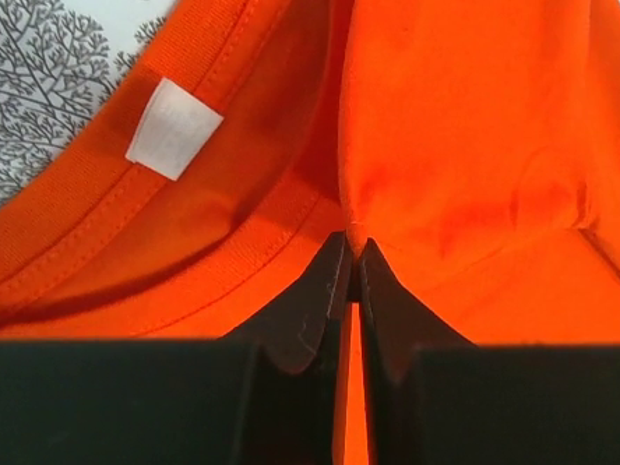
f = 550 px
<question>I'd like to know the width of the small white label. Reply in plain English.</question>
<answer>It measures about 2.0 centimeters.</answer>
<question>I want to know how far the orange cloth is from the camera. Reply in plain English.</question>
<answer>The camera is 18.3 centimeters from the orange cloth.</answer>
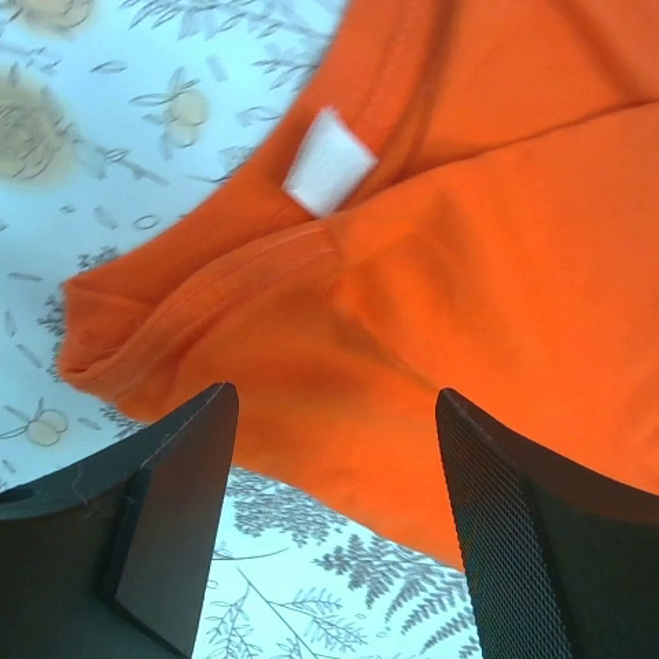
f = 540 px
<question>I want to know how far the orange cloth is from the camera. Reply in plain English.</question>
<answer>The camera is 18.8 centimeters from the orange cloth.</answer>
